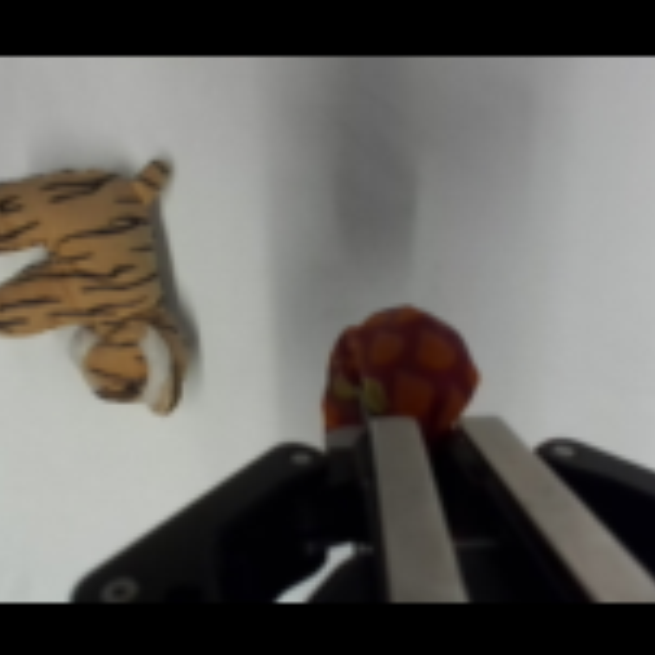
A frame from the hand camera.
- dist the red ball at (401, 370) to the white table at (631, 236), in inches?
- 9.5 inches.
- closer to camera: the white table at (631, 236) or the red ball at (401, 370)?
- The red ball.
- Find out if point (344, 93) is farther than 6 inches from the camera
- Yep.
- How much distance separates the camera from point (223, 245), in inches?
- 11.6 inches.
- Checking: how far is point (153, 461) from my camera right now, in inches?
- 12.9 inches.
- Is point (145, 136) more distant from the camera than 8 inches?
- Yep.
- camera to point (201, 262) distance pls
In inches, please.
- 11.7 inches.
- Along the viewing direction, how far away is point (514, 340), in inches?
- 12.6 inches.
